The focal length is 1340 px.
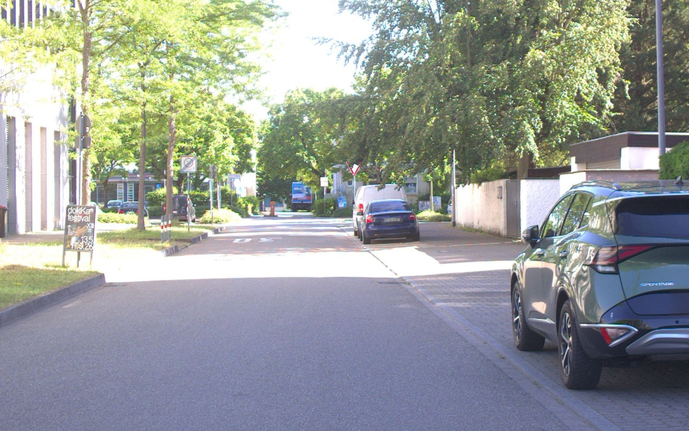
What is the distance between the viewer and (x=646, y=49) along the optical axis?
44.0 metres

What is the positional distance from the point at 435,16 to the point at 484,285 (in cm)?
1891

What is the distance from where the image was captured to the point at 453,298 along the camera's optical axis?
793 inches

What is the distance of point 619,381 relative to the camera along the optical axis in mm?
10209

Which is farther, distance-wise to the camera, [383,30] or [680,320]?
[383,30]

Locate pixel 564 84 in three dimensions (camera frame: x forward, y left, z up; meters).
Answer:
(38.67, -6.34, 3.73)

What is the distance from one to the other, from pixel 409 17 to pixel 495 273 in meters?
18.1

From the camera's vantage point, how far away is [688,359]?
10.0 meters

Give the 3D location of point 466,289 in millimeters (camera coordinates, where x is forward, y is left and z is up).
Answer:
(22075, -1995, -1208)

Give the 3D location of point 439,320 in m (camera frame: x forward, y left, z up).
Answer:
(16.85, -1.19, -1.30)

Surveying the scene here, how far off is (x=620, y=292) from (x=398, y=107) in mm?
31103

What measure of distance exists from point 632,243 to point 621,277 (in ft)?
0.90

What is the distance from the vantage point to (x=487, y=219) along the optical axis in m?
49.6

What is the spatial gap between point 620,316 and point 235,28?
42180mm

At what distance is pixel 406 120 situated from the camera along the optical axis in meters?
42.0

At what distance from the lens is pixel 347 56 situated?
41.1m

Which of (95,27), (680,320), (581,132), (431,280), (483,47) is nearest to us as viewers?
(680,320)

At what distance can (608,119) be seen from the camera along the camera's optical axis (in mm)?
39851

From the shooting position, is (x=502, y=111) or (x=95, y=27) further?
(x=502, y=111)

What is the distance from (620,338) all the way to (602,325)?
16 centimetres

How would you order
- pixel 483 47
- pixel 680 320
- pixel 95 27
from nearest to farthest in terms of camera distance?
1. pixel 680 320
2. pixel 95 27
3. pixel 483 47

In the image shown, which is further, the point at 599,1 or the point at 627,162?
the point at 599,1

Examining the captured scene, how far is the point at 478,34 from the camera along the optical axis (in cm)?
4215
